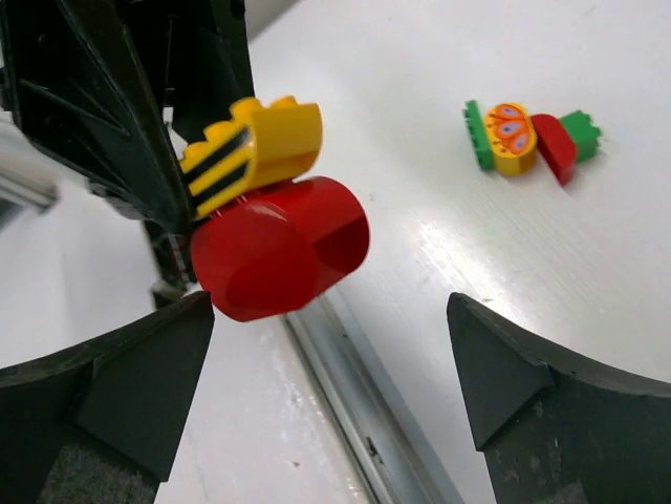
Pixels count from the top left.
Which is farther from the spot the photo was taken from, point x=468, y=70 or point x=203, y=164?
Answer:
point x=468, y=70
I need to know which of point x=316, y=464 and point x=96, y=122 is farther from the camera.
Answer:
point x=316, y=464
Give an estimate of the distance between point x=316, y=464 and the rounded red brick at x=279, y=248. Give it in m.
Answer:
0.295
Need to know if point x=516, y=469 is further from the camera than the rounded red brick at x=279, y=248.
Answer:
nope
